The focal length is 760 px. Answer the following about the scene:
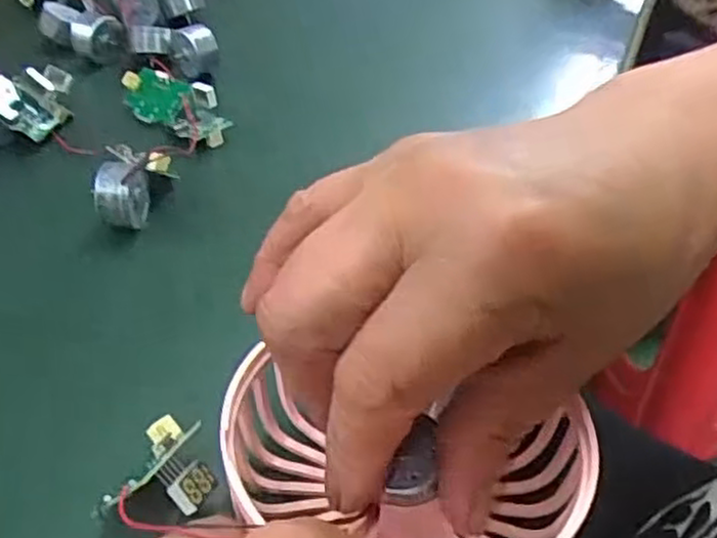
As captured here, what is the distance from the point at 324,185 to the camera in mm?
209

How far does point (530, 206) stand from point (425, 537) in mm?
92

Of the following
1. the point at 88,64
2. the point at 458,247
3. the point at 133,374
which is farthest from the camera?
the point at 88,64

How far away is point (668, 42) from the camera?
0.797 metres

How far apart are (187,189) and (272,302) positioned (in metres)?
0.158

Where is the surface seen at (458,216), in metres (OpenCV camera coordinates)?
(0.022, -0.011, 0.164)

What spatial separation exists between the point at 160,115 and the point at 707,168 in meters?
0.236

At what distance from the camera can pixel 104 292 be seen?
271 mm

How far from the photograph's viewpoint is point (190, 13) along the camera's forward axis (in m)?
0.420

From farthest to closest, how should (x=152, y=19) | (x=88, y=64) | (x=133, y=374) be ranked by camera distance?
(x=152, y=19) → (x=88, y=64) → (x=133, y=374)

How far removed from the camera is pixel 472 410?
18.0 centimetres

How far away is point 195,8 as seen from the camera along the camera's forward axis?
0.421 metres

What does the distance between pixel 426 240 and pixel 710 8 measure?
2.505 feet

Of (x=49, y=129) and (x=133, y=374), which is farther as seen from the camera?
(x=49, y=129)

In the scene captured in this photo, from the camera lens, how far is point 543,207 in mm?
159

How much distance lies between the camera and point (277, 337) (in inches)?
6.61

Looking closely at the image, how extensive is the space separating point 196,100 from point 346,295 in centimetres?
20.5

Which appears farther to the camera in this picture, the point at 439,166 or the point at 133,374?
the point at 133,374

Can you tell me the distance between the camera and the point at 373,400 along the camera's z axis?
16.1 cm

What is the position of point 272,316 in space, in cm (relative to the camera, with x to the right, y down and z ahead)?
(-1.9, 1.0, 16.7)

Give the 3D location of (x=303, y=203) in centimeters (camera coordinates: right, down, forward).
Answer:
(-1.5, -1.8, 20.6)

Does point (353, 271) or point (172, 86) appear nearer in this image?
point (353, 271)

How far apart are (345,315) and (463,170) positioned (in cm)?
4.2
